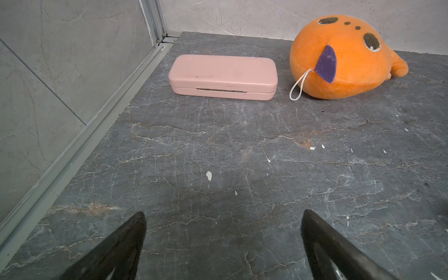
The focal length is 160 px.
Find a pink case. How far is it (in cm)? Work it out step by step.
Position in the image: (209, 76)
Edge pixels: (169, 73), (277, 79)
Size in the image = sqrt((277 - 169)^2 + (79 - 73)^2) = 108 px
True size: about 15.6 cm
Depth = focal length * true size / size in the image = 160 * 15.6 / 108 = 23.1 cm
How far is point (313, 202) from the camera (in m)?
0.156
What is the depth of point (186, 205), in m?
0.154
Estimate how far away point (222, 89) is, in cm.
22.6
